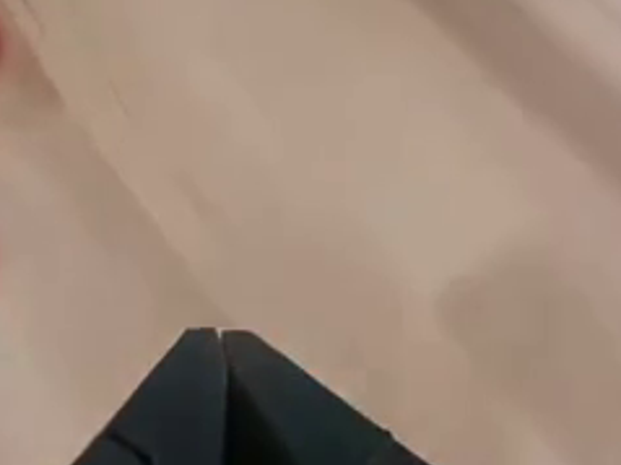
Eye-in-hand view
What's the range from the camera to the spot at pixel (372, 89)? Reply in plain English.
Estimated at 252 millimeters.
What's the range from the camera to the spot at pixel (380, 92)? Reply in plain English.
Estimated at 252 millimeters.
What's the range from the camera to the spot at pixel (484, 63)? Reply in plain English.
Estimated at 263 millimeters.
